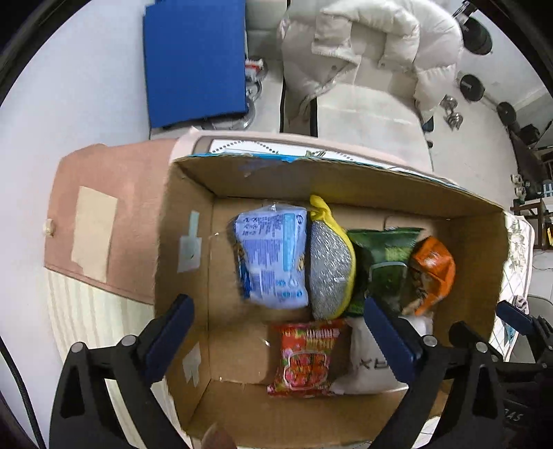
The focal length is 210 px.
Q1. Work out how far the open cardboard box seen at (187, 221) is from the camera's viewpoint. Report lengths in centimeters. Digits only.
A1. 16.4

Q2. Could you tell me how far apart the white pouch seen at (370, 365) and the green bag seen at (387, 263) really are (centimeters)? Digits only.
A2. 11.0

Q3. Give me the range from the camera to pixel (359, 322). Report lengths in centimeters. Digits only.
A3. 19.6

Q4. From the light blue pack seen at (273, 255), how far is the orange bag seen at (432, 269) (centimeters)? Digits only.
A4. 17.1

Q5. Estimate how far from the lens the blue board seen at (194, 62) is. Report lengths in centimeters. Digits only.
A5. 39.9

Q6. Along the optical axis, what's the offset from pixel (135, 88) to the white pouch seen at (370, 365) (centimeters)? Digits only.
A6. -21.6

